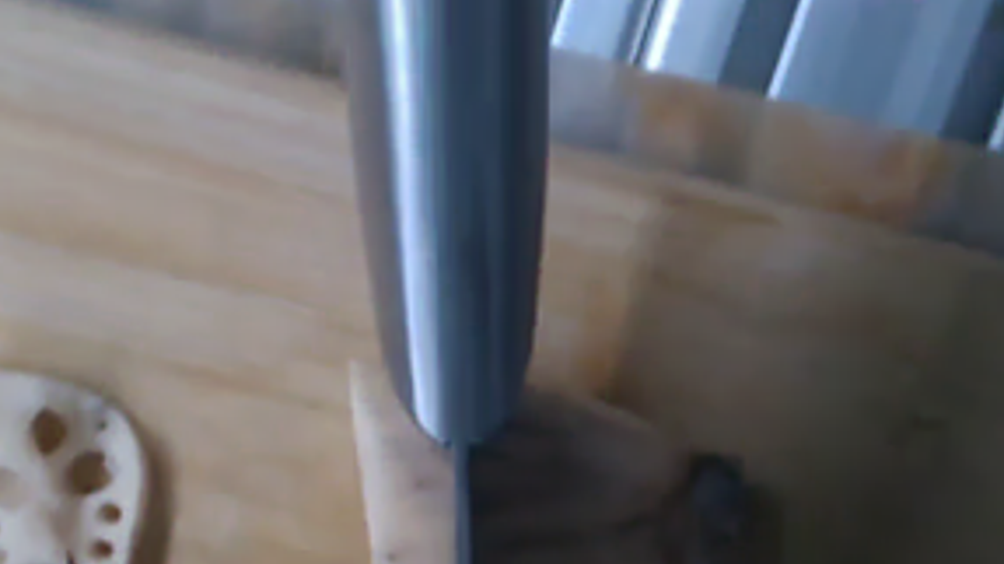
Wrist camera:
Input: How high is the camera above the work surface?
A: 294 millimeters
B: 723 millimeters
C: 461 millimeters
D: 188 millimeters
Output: A: 294 millimeters
